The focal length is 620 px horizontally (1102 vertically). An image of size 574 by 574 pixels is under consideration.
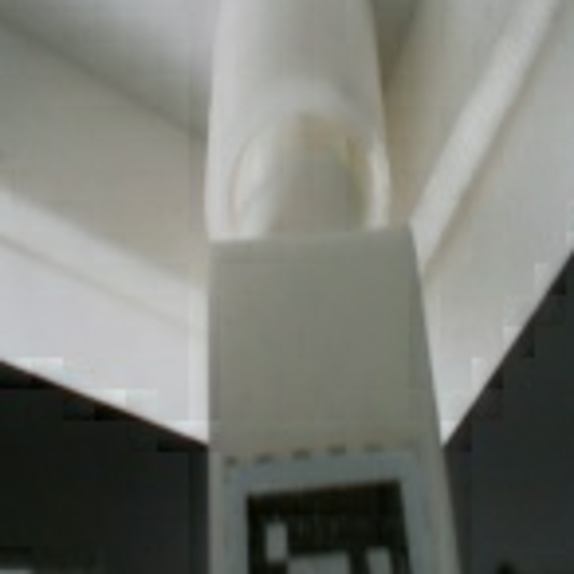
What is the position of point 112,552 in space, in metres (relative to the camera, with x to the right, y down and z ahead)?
(-0.061, 0.052, 0.214)

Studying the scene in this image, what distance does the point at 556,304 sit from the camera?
16.6 centimetres

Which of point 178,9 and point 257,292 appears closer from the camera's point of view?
point 257,292

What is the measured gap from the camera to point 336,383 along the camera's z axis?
8.6 centimetres

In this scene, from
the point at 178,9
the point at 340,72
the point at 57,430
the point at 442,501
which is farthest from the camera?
the point at 57,430

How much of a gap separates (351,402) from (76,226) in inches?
2.30

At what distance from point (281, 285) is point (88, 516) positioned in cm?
13.9

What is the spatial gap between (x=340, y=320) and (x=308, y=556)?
0.020 meters

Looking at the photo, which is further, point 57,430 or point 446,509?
point 57,430

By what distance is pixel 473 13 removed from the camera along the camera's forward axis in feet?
0.345

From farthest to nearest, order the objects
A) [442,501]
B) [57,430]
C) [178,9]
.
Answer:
1. [57,430]
2. [178,9]
3. [442,501]

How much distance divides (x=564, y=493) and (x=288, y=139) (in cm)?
14.2

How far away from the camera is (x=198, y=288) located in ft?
0.399

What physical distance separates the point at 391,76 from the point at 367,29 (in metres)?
0.015

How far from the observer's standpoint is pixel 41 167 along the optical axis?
0.115 meters

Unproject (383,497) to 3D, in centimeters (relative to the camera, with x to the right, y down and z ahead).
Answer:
(1.2, 1.5, 8.1)

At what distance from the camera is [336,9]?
11.1 cm

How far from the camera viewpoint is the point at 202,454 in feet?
0.627

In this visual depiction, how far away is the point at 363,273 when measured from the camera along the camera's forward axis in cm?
9.1

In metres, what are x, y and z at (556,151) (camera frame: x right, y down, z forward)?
(0.045, -0.013, 0.106)

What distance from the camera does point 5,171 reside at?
0.366 ft

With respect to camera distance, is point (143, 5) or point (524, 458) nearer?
point (143, 5)

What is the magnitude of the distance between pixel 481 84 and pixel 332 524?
0.048m
